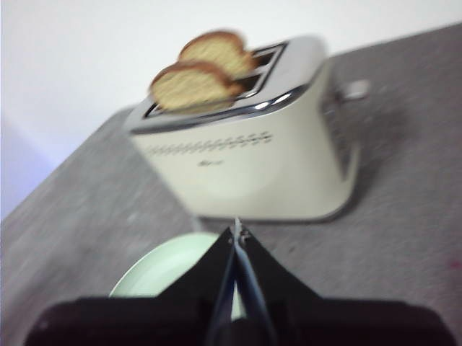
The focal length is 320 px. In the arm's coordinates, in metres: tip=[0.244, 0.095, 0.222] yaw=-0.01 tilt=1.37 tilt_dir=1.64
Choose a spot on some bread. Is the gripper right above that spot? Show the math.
Bread: at (220, 48)
Going straight down, the gripper lands: below the picture
Offset right in the picture ~ -0.016 m
Offset up in the picture ~ 0.295 m
Picture right, in the arm's axes = (cos(yaw), sin(yaw)) = (cos(-0.01), sin(-0.01)) = (1.000, -0.010)
Picture up, in the arm's axes = (-sin(yaw), cos(yaw)) = (0.010, 1.000)
Move = offset right * picture right + offset up * picture up = -0.016 * (1.000, -0.010) + 0.295 * (0.010, 1.000) = (-0.013, 0.295) m
Target = tip + move = (0.244, 0.095) + (-0.013, 0.295) = (0.231, 0.390) m
Length of the move = sqrt((-0.013)**2 + 0.295**2) = 0.295 m
Lined up (within 0.02 m)? 0.295 >= 0.02, so no
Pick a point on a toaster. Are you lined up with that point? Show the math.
Toaster: at (273, 155)
Going straight down, the gripper lands: below the picture
Offset right in the picture ~ 0.008 m
Offset up in the picture ~ 0.183 m
Picture right, in the arm's axes = (cos(yaw), sin(yaw)) = (cos(-0.01), sin(-0.01)) = (1.000, -0.010)
Picture up, in the arm's axes = (-sin(yaw), cos(yaw)) = (0.010, 1.000)
Move = offset right * picture right + offset up * picture up = 0.008 * (1.000, -0.010) + 0.183 * (0.010, 1.000) = (0.010, 0.183) m
Target = tip + move = (0.244, 0.095) + (0.010, 0.183) = (0.254, 0.278) m
Length of the move = sqrt(0.010**2 + 0.183**2) = 0.183 m
Lined up (within 0.02 m)? 0.183 >= 0.02, so no
